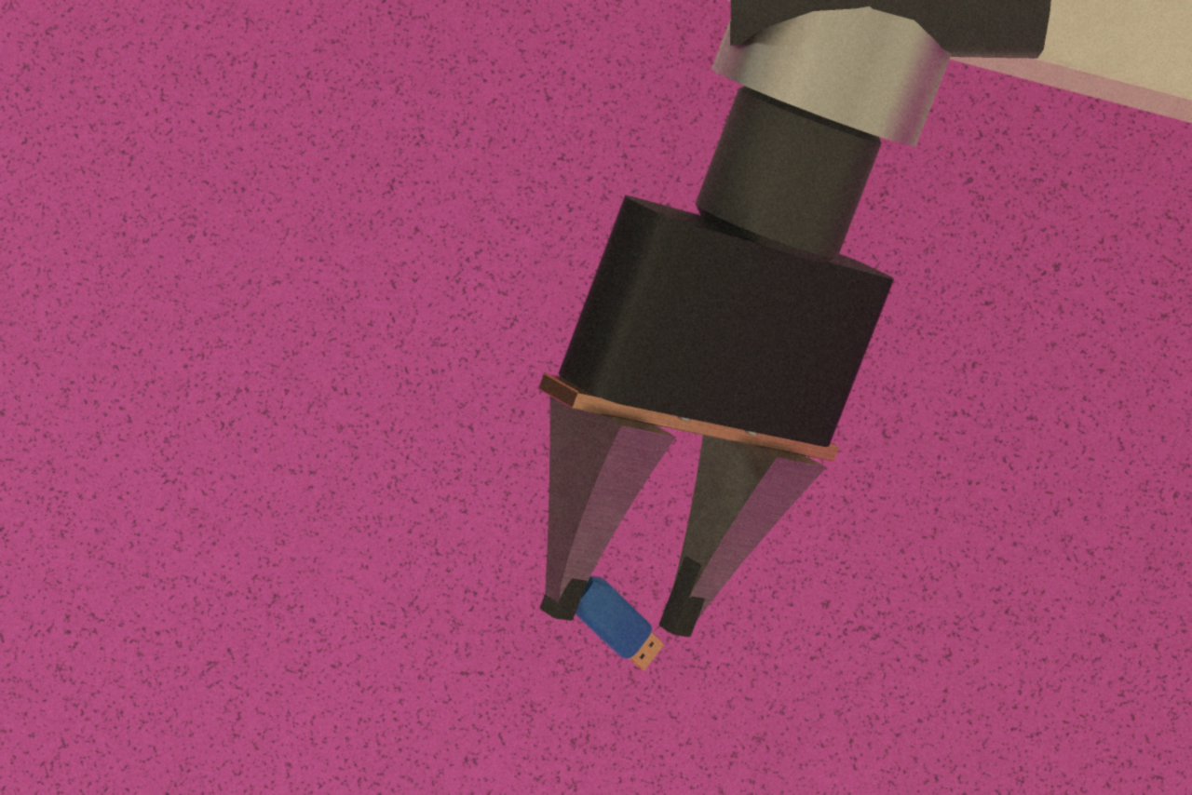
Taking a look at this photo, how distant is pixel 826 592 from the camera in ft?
7.005

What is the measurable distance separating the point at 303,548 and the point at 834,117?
1.145 m

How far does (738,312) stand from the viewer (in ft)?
3.562

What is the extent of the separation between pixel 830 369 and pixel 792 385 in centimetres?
1.7

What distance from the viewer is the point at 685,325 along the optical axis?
42.19 inches

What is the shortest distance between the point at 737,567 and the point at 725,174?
0.485ft

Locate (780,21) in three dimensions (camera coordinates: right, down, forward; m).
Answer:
(0.061, -0.123, 1.062)

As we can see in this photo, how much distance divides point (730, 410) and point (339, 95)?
117.4cm

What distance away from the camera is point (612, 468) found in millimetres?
1075

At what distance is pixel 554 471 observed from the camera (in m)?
1.091

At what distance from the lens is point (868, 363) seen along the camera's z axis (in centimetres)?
217.3

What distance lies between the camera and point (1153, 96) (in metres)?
1.366

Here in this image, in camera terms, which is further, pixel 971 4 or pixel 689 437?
pixel 689 437

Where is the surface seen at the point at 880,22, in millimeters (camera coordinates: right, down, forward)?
(93, -122, 1055)

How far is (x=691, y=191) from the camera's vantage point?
86.89 inches

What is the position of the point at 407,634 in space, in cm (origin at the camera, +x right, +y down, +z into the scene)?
(-12.5, 15.7, 213.8)

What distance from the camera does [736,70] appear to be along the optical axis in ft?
3.521

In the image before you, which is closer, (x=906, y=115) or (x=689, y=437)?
(x=906, y=115)

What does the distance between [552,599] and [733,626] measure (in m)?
1.041

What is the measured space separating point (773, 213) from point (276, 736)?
3.673ft

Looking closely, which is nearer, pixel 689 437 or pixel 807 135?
pixel 807 135
